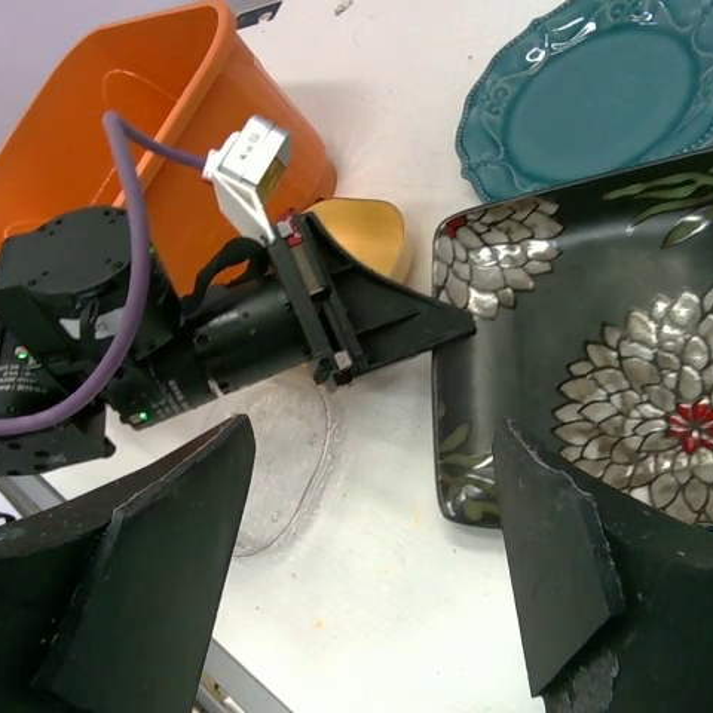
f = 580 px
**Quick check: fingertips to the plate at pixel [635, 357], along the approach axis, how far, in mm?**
126

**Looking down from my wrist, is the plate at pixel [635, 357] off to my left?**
nope

